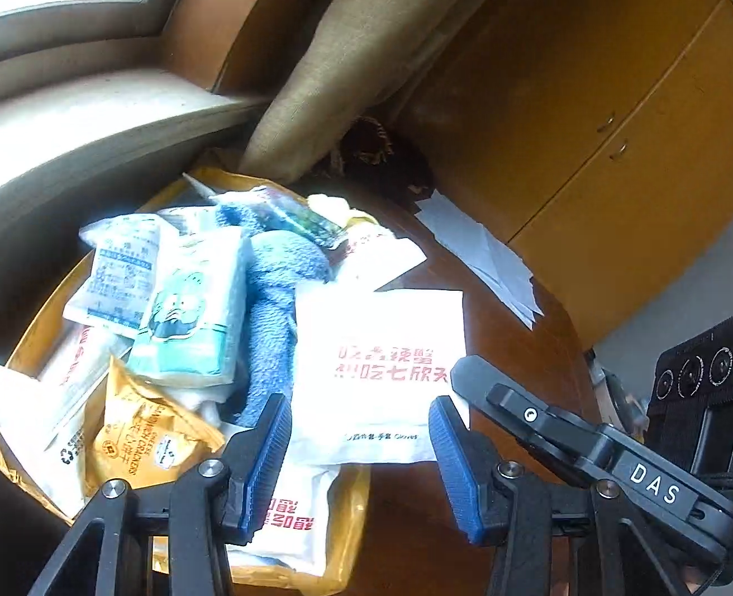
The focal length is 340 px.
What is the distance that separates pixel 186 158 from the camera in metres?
0.291

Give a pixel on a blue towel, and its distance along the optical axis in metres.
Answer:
[276,317], 0.164 metres

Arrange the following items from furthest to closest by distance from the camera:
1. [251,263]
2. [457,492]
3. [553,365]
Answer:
1. [553,365]
2. [251,263]
3. [457,492]

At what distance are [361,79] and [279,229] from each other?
0.672ft

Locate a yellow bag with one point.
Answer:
(348, 542)

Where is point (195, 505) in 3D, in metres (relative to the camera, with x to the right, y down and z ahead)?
(-0.037, 0.045, 0.058)

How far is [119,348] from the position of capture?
0.144 meters

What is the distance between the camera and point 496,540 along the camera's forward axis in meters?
0.059

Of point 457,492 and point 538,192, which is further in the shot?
point 538,192

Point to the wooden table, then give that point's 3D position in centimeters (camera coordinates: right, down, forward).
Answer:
[419, 542], at (4.0, 17.6, 20.2)

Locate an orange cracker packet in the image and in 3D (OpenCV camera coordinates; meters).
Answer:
[140,441], at (-0.089, 0.056, 0.105)

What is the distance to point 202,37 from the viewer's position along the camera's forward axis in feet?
0.725

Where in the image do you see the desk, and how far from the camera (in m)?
(520,329), 0.547 m

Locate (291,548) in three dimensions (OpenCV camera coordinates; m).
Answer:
(-0.034, 0.115, 0.124)

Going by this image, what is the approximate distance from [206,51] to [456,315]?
0.308 metres

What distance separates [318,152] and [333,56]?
121mm

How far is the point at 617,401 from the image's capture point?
1054 mm

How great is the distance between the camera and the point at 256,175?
0.328 m

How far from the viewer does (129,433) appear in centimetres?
10.5

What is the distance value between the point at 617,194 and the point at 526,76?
0.343 meters

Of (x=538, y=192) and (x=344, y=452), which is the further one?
(x=538, y=192)

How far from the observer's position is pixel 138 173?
219mm
